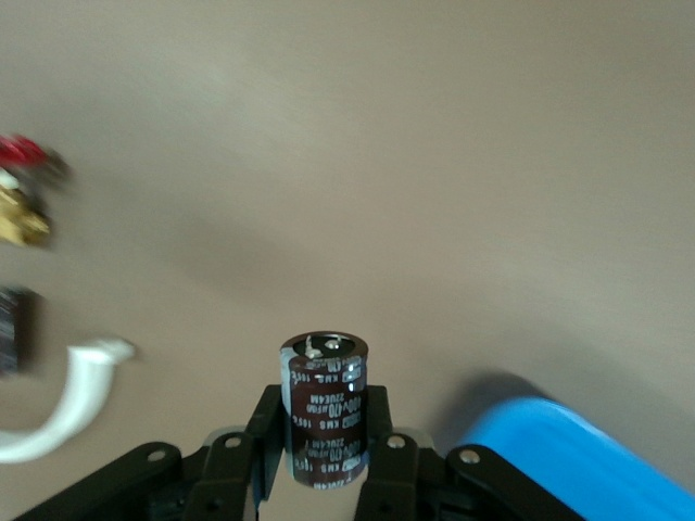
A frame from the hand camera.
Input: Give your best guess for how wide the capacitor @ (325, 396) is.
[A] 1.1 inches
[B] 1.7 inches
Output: [A]
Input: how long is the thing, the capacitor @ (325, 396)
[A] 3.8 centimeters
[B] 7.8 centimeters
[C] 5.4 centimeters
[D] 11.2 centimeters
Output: [C]
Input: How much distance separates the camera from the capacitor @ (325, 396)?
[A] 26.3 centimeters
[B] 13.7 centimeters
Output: [B]
